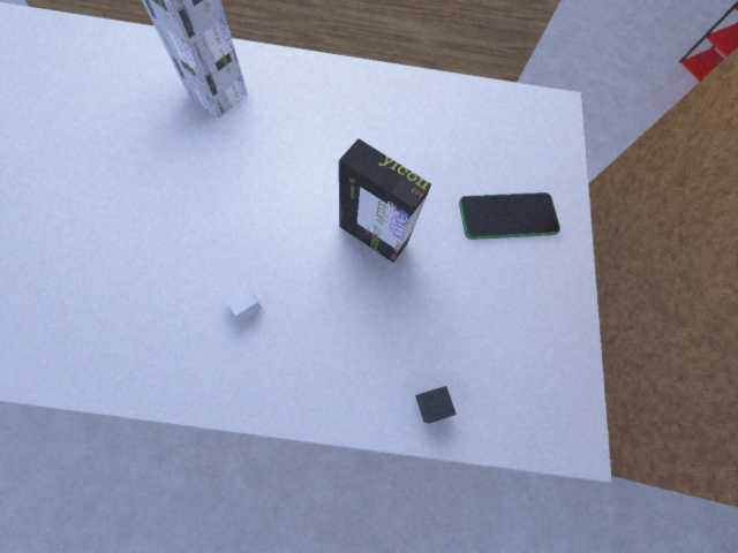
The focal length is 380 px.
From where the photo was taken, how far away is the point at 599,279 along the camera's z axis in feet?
2.75

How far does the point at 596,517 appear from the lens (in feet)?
3.82

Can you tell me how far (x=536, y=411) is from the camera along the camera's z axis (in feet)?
1.61

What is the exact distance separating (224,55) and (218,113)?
0.09m

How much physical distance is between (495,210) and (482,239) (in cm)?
5.1

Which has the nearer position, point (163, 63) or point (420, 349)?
point (420, 349)

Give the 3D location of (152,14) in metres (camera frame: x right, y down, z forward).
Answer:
(-0.276, -0.335, 0.485)

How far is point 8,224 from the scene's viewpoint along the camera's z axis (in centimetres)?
52.6

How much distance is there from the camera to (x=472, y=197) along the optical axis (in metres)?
0.58

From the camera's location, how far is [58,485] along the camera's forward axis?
1.10 meters

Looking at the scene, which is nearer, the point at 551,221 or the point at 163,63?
the point at 551,221

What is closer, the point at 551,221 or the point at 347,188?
the point at 347,188

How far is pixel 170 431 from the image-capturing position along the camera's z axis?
3.817 ft

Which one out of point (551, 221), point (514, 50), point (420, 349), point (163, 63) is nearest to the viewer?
point (420, 349)

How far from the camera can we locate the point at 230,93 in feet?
1.95

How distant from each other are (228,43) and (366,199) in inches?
12.58

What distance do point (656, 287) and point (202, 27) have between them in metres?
0.82

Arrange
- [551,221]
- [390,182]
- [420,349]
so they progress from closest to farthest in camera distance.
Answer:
[390,182] → [420,349] → [551,221]

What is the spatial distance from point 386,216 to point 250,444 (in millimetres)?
1007

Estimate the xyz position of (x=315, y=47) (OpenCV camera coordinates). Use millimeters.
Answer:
(-147, -626, 1038)

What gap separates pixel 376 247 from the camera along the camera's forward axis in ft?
1.76

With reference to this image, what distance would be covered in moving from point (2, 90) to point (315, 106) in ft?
1.60

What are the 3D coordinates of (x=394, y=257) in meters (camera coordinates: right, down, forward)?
(0.036, -0.026, 0.526)
